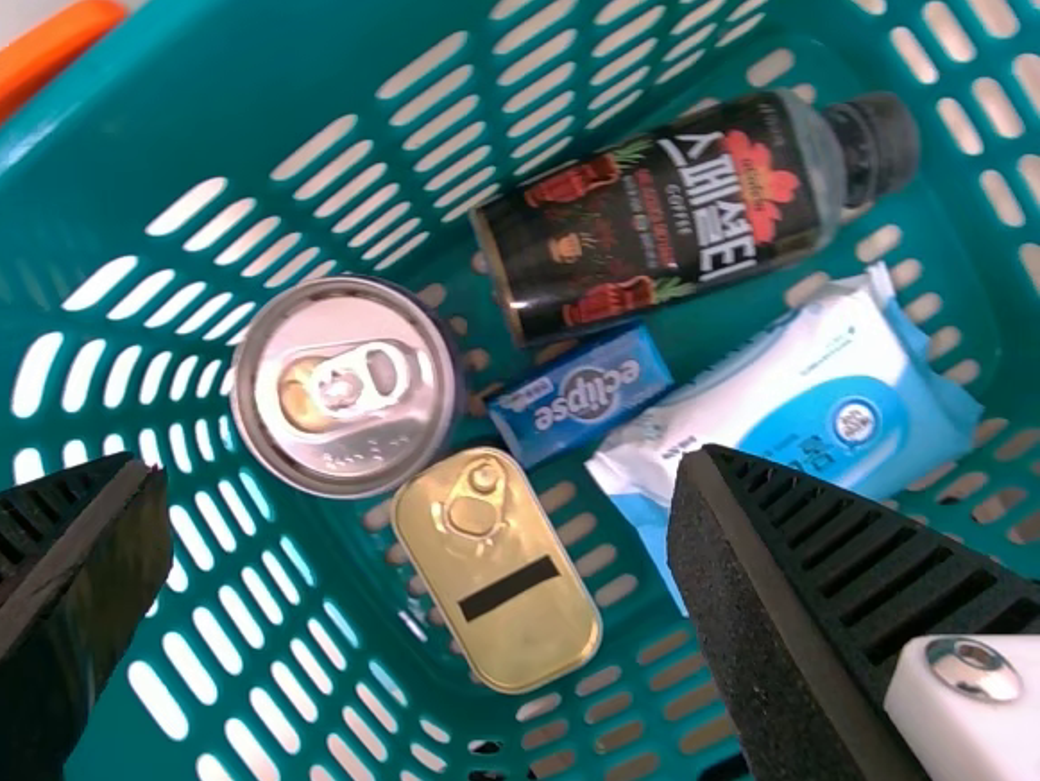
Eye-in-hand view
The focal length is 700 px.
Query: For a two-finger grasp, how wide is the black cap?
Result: 1.0 in
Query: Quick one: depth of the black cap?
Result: 9.9 in
